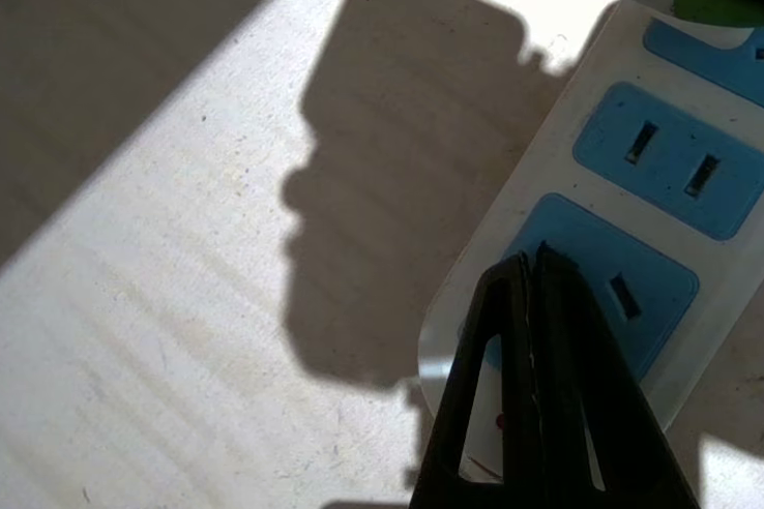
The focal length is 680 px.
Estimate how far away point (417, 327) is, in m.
0.170
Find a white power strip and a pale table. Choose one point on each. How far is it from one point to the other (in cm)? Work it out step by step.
White power strip: at (731, 258), depth ≈ 12.3 cm
Pale table: at (119, 349), depth ≈ 18.3 cm
Offset across the image ≈ 14.4 cm
Depth offset = 18.3 − 12.3 = 6.0 cm
Total distance = √(offset across the image² + depth offset²) = √(14.4² + 6.0²) = 15.6 cm
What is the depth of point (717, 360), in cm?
15.0
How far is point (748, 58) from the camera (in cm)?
12.6
